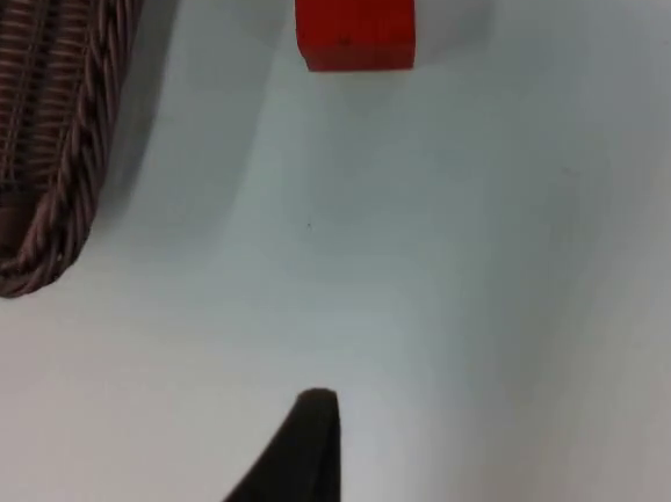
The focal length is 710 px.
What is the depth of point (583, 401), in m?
0.326
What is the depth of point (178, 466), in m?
0.333
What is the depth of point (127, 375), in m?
0.334
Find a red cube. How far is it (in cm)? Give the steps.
Position in the image: (353, 4)
Edges: (295, 8), (413, 8)
Apparent size = 413 − 295 = 118 px
Real size ≈ 4.7 cm
Depth = focal length × real size ÷ apparent size = 710 × 4.7 ÷ 118 = 28.3 cm
